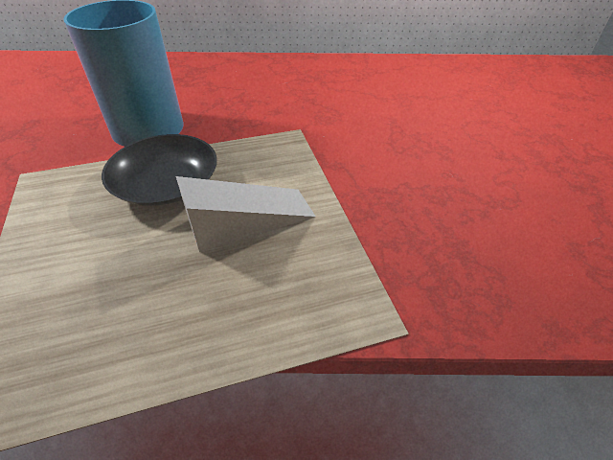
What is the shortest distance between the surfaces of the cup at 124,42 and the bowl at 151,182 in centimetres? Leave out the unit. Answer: 2
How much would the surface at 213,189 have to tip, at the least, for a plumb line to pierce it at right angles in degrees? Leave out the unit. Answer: 25
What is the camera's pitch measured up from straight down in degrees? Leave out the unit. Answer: 44
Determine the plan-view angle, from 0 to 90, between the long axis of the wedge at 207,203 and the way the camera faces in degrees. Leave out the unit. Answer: 66
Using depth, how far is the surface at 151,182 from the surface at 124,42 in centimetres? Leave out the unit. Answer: 16
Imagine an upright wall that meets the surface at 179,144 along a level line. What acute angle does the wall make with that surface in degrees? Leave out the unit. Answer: 39
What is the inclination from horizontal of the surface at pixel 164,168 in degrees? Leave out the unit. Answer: 1
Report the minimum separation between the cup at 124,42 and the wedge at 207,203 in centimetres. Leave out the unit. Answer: 16
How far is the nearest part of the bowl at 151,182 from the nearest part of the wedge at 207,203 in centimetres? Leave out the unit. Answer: 1
